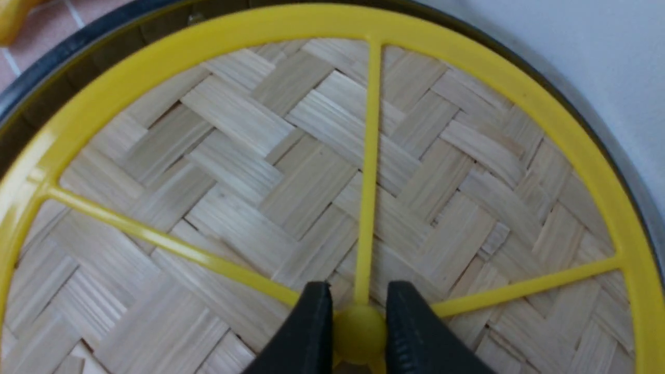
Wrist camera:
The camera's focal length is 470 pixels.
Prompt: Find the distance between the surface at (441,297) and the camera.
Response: approximately 4.8 in

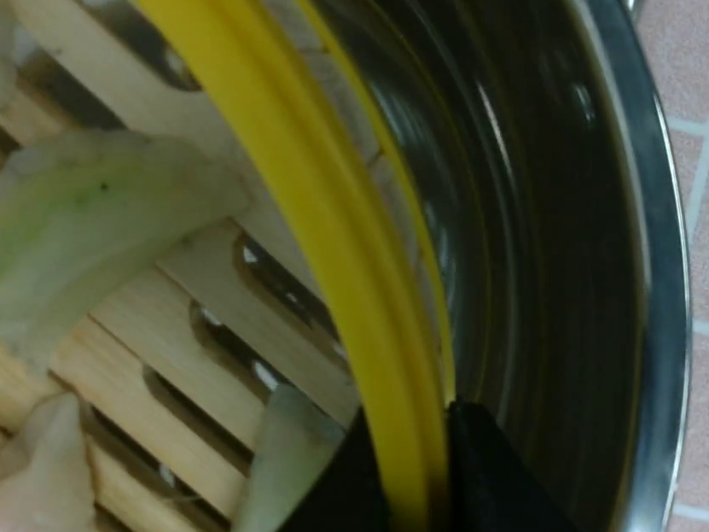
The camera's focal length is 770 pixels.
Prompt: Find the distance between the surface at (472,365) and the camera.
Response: approximately 5.7 in

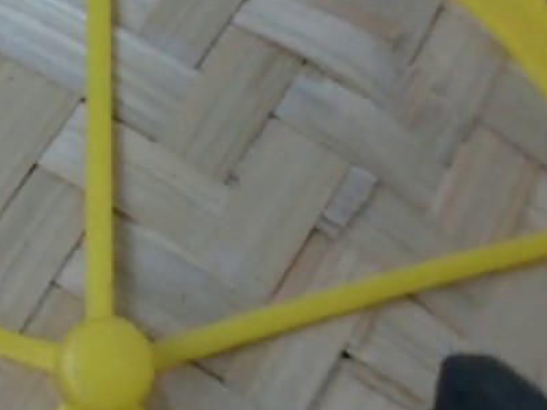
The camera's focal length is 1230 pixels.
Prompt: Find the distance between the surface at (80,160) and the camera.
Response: approximately 7.7 in

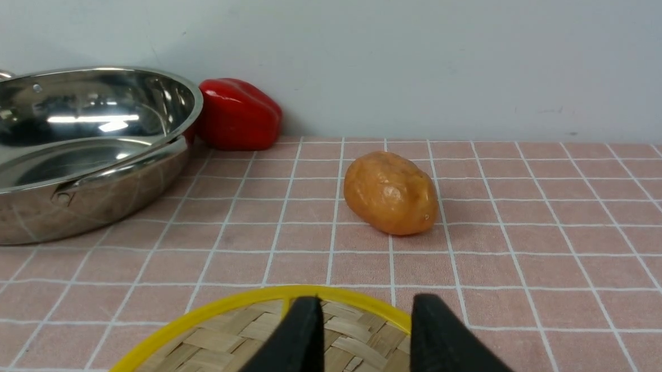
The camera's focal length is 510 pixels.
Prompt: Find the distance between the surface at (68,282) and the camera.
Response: approximately 15.0 in

